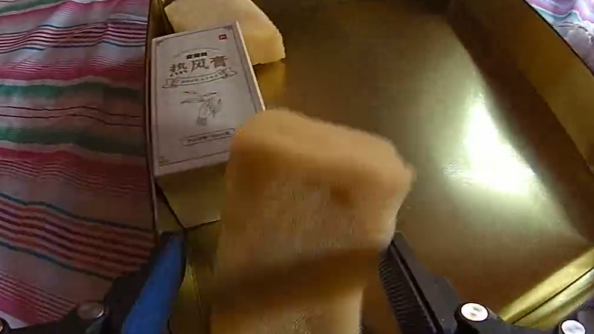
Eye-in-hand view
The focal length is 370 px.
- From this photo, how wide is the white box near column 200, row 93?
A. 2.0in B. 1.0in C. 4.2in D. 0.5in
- A
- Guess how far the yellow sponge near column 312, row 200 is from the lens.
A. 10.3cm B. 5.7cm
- A
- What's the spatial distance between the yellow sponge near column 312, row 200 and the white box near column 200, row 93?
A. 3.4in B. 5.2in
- A
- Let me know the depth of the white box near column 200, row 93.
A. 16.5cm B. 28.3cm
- A
